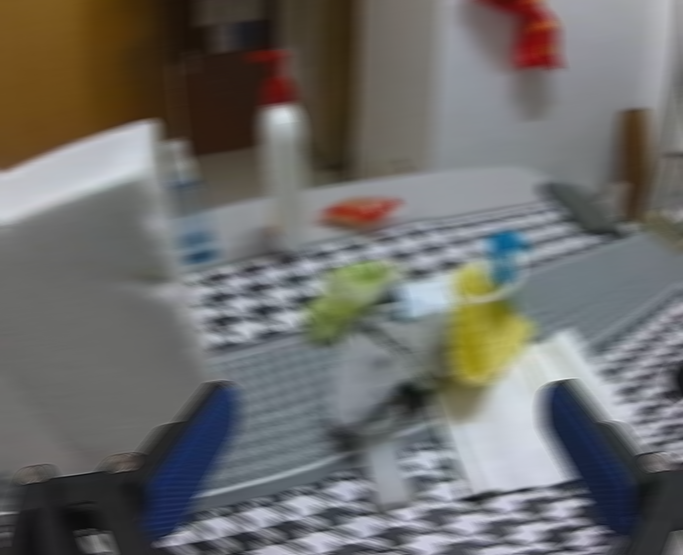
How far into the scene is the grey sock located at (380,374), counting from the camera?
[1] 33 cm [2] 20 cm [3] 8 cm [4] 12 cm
2
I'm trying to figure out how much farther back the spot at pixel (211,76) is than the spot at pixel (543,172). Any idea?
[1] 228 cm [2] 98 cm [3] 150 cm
3
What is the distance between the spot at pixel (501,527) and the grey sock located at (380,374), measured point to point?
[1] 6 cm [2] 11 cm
2
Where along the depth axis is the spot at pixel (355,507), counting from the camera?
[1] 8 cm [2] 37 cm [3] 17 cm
3
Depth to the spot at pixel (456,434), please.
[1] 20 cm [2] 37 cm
1
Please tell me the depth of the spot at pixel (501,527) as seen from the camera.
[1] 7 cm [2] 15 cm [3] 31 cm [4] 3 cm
2
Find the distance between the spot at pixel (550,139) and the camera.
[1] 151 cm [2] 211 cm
1
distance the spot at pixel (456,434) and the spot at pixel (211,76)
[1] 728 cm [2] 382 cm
2
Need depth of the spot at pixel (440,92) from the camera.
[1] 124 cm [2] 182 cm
1
